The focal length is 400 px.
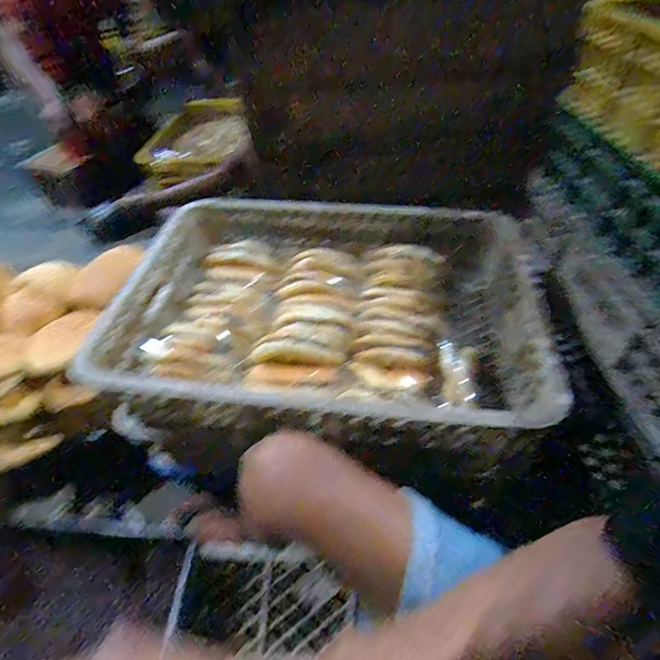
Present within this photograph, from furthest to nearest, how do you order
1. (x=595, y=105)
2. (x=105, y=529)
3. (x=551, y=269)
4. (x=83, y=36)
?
(x=83, y=36) → (x=105, y=529) → (x=551, y=269) → (x=595, y=105)

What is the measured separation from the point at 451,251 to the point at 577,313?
9.24 inches

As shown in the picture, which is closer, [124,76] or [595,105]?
[595,105]

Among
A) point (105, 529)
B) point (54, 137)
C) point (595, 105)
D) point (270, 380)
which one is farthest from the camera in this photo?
point (54, 137)

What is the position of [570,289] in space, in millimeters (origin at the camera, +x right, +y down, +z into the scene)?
(403, -69, 671)

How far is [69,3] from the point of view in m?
1.375

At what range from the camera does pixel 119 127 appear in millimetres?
1630

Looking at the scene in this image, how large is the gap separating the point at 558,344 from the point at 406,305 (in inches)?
12.28

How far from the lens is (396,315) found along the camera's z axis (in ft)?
2.079

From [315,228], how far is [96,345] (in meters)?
0.418

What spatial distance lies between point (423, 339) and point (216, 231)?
440 millimetres

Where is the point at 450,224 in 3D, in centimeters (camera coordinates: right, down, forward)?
(21.3, -18.7, 70.8)

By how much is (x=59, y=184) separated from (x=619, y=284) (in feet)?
6.539

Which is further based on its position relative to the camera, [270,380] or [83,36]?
[83,36]

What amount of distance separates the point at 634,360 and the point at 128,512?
92.5 cm

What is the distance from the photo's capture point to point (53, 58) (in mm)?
1473

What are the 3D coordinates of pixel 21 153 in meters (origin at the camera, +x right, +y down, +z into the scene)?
(-1.275, -0.730, 1.655)

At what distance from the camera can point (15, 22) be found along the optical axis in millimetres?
1385

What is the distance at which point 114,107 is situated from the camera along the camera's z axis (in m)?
1.598

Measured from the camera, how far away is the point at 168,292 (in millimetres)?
690

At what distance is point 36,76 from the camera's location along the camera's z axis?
153.4cm

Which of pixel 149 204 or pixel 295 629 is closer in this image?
pixel 295 629

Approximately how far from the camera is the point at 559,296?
0.691 metres
